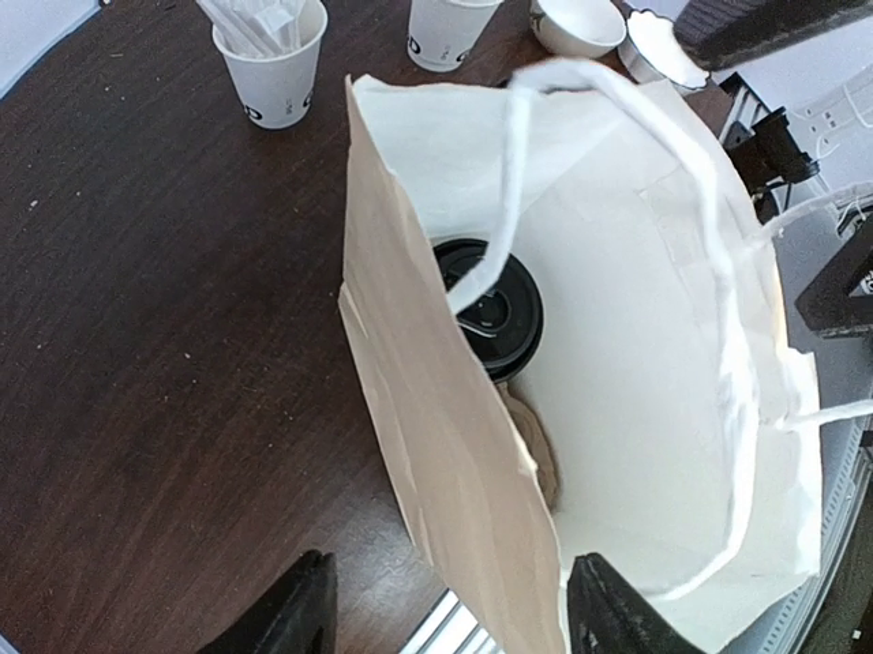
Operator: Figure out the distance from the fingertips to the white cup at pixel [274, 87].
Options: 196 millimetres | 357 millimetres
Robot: 357 millimetres
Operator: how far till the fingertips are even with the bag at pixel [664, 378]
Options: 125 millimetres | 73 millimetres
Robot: 125 millimetres
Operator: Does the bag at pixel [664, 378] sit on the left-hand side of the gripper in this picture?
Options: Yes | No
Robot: No
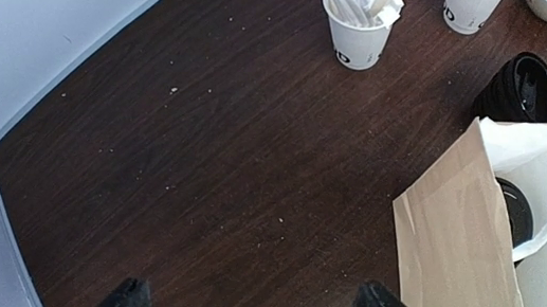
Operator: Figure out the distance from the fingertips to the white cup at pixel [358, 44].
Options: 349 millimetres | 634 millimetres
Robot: 349 millimetres
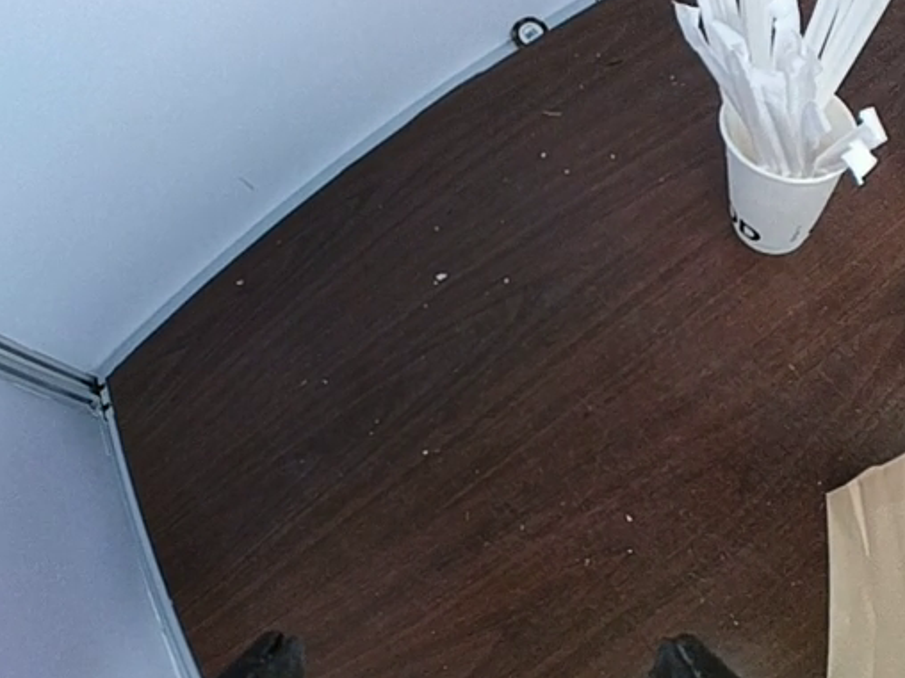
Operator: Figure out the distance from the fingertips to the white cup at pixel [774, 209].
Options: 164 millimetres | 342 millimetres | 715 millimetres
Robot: 342 millimetres
